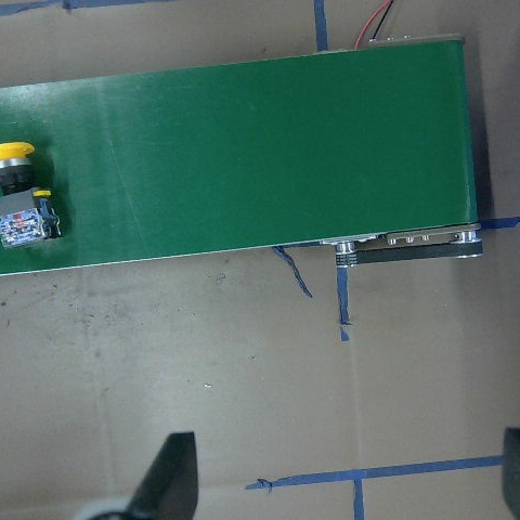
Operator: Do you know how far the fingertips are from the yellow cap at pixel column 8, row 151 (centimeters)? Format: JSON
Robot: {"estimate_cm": 37.3}
